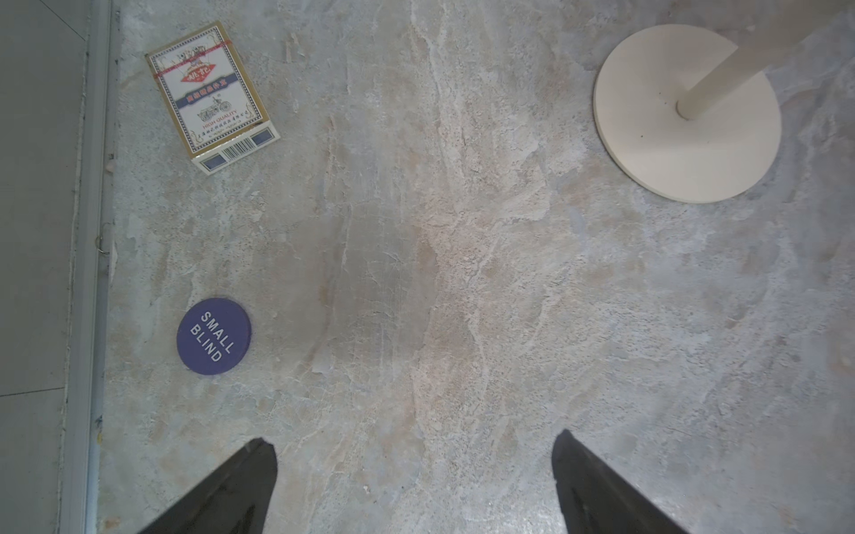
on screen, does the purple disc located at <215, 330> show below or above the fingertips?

Above.

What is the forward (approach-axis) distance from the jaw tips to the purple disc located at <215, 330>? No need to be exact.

Approx. 10 cm.

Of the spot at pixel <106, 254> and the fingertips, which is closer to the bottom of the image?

The fingertips.

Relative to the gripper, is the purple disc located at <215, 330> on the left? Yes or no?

Yes

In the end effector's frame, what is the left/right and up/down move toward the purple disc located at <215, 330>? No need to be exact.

13 cm left, then 3 cm down.

